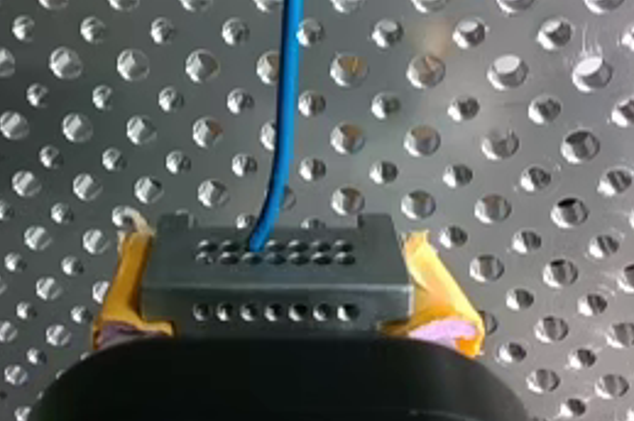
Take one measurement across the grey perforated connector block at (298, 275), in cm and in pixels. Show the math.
Physical size ≈ 3.9 cm
Opposite edges: (145, 275), (407, 275)
Size in the image = 407 - 145 = 262 px
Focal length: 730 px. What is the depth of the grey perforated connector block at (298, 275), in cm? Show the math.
Depth = focal length · physical size / size in the image = 730 · 3.9 / 262 = 10.9 cm
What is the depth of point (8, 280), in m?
0.25
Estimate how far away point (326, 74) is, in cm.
19.7
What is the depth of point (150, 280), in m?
0.11
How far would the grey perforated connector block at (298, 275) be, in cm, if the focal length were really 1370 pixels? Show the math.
Depth = focal length · physical size / size in the image = 1370 · 3.9 / 262 = 20.4 cm
